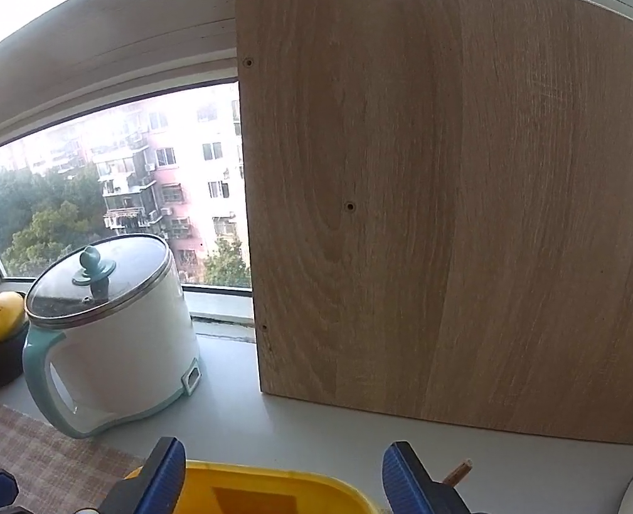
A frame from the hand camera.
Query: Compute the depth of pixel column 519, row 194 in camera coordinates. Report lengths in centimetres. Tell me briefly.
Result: The depth is 26.7 centimetres.
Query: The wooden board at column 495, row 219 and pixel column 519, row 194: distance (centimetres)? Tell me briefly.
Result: Somewhere around 2.9 centimetres.
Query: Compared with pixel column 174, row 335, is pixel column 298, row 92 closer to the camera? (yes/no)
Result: yes
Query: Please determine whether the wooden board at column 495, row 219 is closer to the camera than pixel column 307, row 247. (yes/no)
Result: yes
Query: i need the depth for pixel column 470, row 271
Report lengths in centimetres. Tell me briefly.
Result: Approximately 29.7 centimetres.
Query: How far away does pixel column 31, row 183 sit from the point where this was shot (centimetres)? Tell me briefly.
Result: Looks like 51.1 centimetres.
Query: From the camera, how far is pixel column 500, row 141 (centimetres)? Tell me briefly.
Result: Somewhere near 25.8 centimetres.
